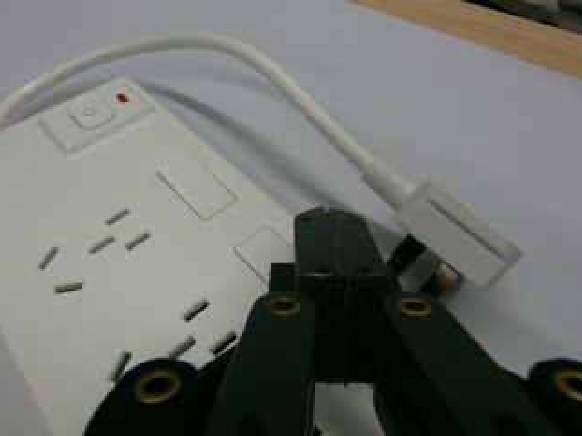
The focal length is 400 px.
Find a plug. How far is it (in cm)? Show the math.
Position in the image: (435, 218)
Opposite edges: (367, 166), (504, 272)
Size in pixels = √((504 - 367)² + (272 - 166)²) = 173 px
Real size ≈ 5.2 cm
Distance = focal length · real size / size in pixels = 400 · 5.2 / 173 = 12.0 cm
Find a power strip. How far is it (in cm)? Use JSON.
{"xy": [120, 237], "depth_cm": 12.2}
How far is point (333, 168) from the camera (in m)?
0.176
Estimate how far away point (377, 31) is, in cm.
24.5
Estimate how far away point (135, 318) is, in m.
0.107
